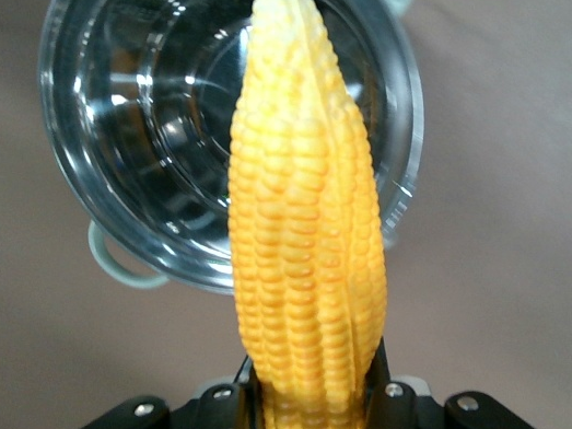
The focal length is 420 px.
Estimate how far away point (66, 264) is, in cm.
46.2
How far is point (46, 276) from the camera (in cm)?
46.9
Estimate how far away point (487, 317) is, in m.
0.436
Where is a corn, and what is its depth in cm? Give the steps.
Location: (306, 244)
Opposite edges: (228, 223), (378, 210)
Size in pixels = √((378 - 228)² + (223 - 210)²) = 151 px
Real size ≈ 4.1 cm
Distance from the camera = focal length × real size / size in pixels = 420 × 4.1 / 151 = 11.4 cm
